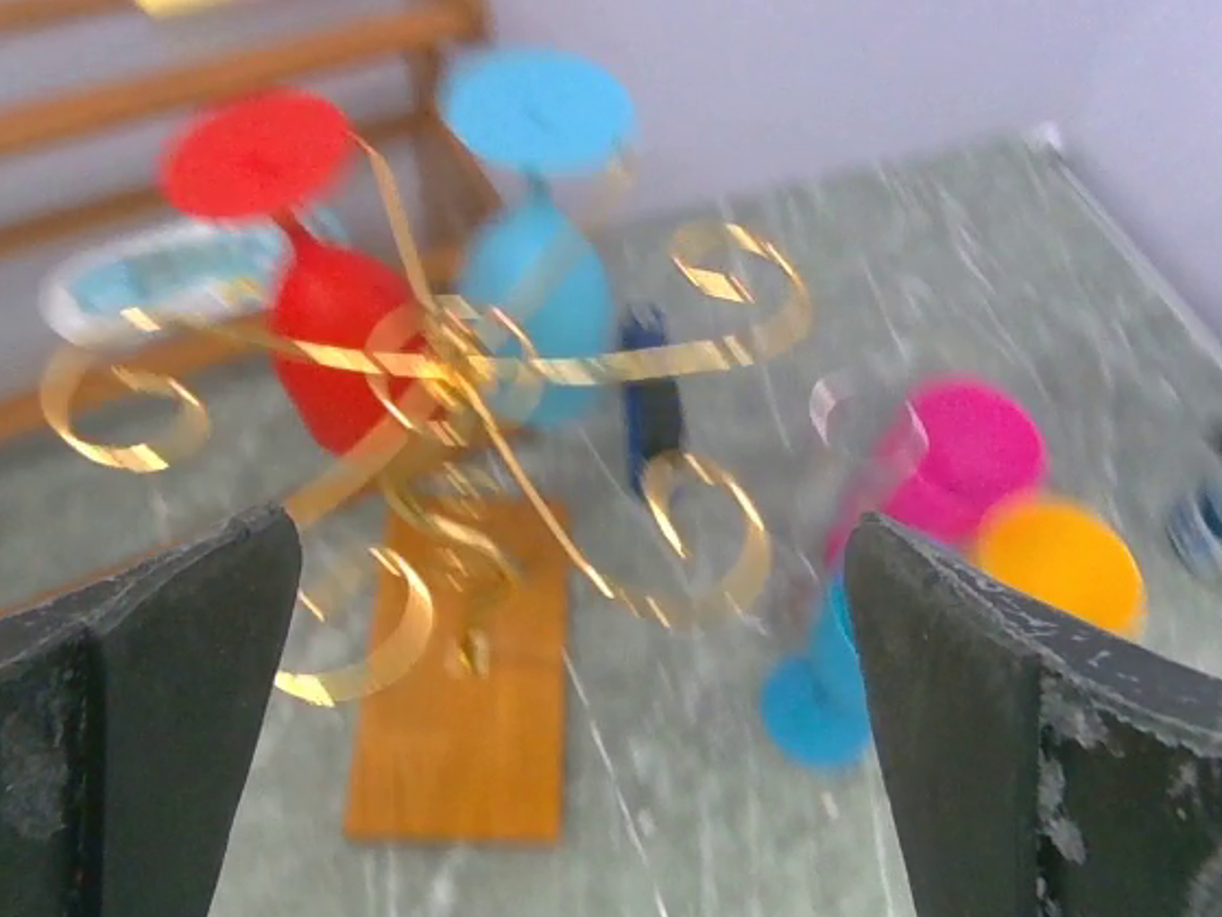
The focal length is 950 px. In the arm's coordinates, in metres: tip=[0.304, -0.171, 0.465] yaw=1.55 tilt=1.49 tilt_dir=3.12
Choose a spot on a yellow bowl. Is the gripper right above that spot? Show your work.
Yellow bowl: at (1048, 551)
Where the gripper would land: (515, 896)
Gap right in the image ≈ 0.278 m
Gap up in the image ≈ 0.160 m
Image right, in the arm's axes = (cos(yaw), sin(yaw)) = (cos(1.55), sin(1.55)) = (0.021, 1.000)
Image up, in the arm's axes = (-sin(yaw), cos(yaw)) = (-1.000, 0.021)
Move = gap right * image right + gap up * image up = 0.278 * (0.021, 1.000) + 0.160 * (-1.000, 0.021) = (-0.154, 0.281) m
Goal = tip + move = (0.304, -0.171) + (-0.154, 0.281) = (0.150, 0.110) m
Length of the move = sqrt((-0.154)^2 + 0.281^2) = 0.320 m
Lined up (within 0.02 m)? 0.320 >= 0.02, so no
